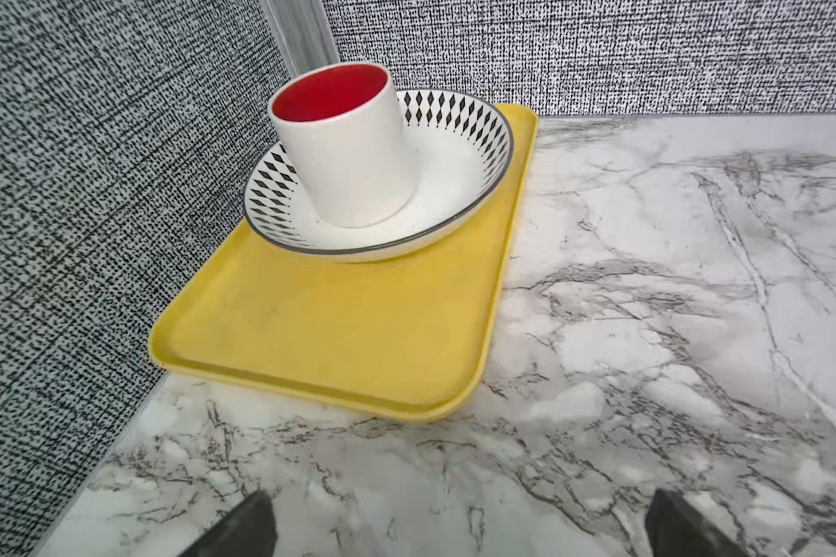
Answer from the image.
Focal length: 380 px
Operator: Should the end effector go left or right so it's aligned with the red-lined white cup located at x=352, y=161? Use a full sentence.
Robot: Relative to the end effector, the red-lined white cup located at x=352, y=161 falls on the left.
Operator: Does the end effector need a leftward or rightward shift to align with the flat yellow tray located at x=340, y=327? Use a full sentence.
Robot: In this image, the flat yellow tray located at x=340, y=327 sits on the gripper's left.
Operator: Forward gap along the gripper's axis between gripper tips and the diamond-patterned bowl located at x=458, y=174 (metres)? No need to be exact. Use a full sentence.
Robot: The gripper's remaining advance to be level with the diamond-patterned bowl located at x=458, y=174 is 0.25 metres.
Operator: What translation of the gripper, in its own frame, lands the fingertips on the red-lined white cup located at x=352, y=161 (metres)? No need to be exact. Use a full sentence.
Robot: In the end effector's own frame, reaching the red-lined white cup located at x=352, y=161 takes a move of 0.06 metres left, 0.05 metres up and 0.19 metres forward.
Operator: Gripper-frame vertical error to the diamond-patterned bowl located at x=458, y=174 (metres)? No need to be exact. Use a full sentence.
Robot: The gripper's vertical error to the diamond-patterned bowl located at x=458, y=174, expressed in its own frame, is 0.03 metres up.
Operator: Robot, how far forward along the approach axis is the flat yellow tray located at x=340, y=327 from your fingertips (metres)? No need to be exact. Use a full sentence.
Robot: The gripper's remaining advance to be level with the flat yellow tray located at x=340, y=327 is 0.14 metres.
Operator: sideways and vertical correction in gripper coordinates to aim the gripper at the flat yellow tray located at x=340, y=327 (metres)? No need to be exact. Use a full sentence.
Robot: The in-plane displacement from the gripper axis to the flat yellow tray located at x=340, y=327 amounts to 0.07 metres left and 0.04 metres down.
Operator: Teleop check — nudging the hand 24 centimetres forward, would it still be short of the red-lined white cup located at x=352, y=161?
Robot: No
